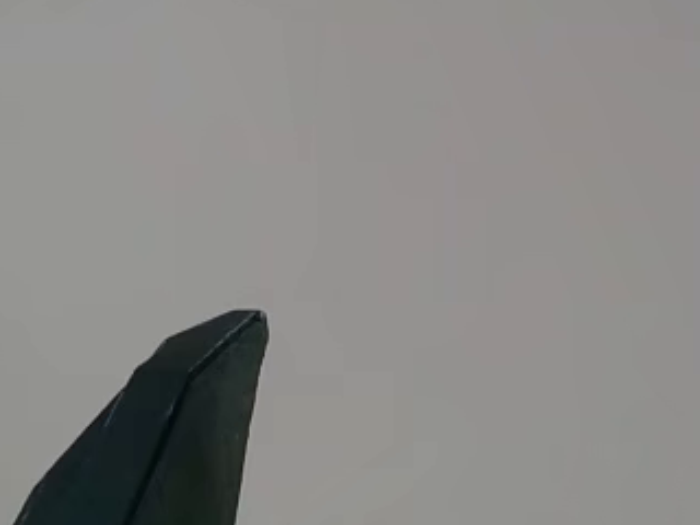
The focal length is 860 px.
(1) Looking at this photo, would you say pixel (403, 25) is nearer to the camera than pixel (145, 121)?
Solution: No
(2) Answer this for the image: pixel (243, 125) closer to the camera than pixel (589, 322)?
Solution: No
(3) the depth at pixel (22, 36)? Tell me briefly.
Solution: Pixel (22, 36) sits 313 millimeters from the camera.
